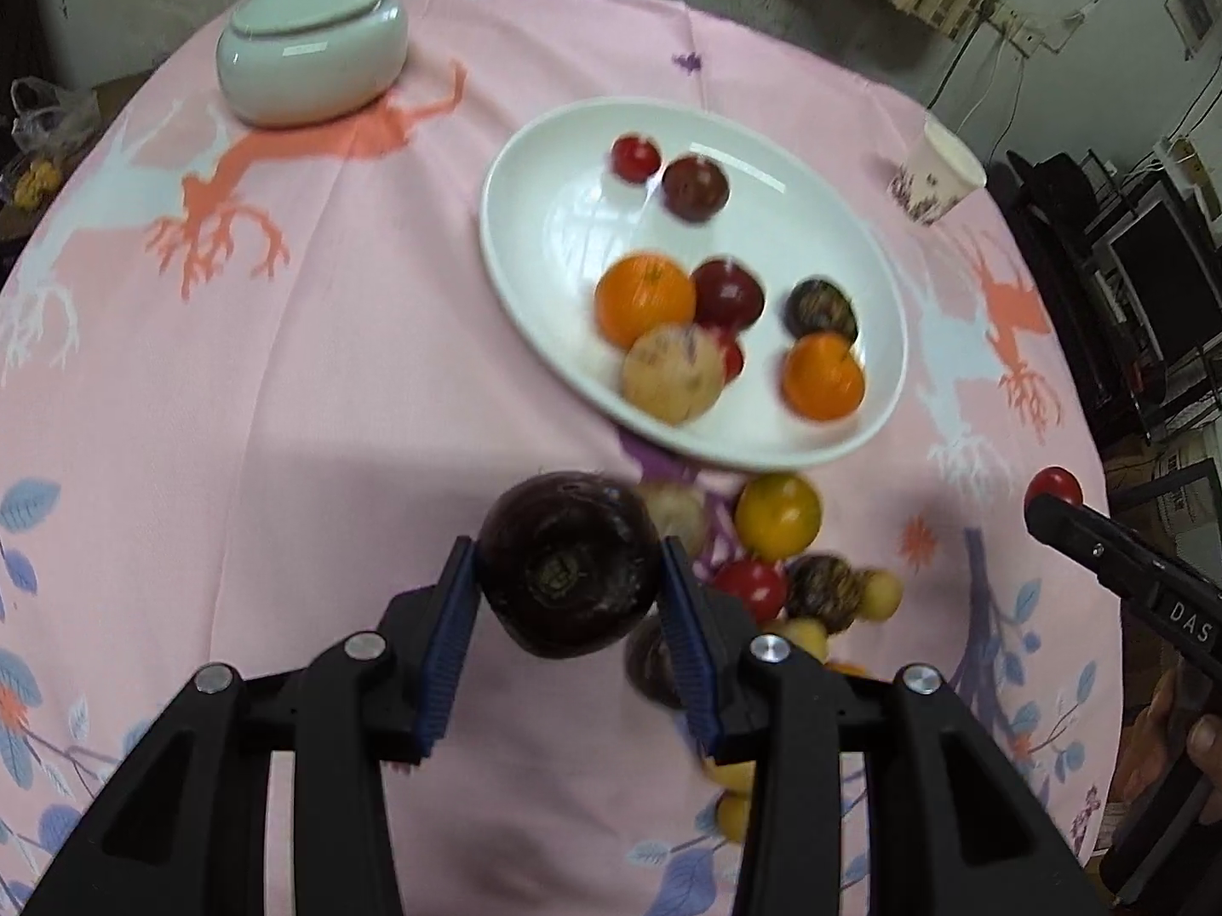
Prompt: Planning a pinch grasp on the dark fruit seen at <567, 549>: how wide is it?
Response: 0.039 m

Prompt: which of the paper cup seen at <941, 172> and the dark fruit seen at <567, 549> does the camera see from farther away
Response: the paper cup

